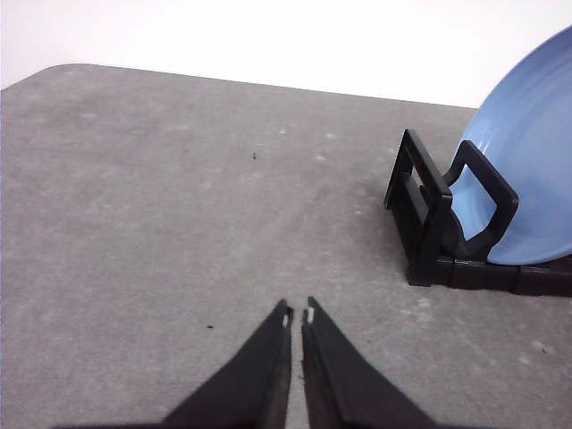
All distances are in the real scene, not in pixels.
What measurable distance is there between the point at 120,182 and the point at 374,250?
0.24 metres

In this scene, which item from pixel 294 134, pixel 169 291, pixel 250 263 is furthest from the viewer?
pixel 294 134

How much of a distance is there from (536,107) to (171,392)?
36.4 centimetres

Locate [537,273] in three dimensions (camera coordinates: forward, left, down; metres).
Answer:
(0.302, -0.177, 0.044)

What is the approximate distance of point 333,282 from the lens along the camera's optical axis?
302 mm

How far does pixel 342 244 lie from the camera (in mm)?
344

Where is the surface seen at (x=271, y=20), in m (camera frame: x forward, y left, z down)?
(0.648, 0.042, -0.308)

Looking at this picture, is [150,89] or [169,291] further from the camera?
[150,89]

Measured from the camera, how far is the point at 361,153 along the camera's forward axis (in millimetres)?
508

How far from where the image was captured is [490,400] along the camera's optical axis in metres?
0.23

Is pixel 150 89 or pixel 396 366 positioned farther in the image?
pixel 150 89

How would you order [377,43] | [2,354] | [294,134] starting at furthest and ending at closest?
[377,43], [294,134], [2,354]

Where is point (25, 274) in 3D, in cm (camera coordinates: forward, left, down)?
(27.5, 18.3, 4.1)

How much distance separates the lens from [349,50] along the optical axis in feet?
2.20

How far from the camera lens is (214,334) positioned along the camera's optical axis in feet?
0.82

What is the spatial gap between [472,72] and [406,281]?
51.6cm

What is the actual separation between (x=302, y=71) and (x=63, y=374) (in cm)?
59.0

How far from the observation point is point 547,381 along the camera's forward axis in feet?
0.82

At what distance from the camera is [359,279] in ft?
1.02

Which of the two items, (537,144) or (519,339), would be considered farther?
(537,144)

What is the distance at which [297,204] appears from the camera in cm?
39.0

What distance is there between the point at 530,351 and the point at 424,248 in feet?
0.31

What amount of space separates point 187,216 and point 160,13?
451 millimetres
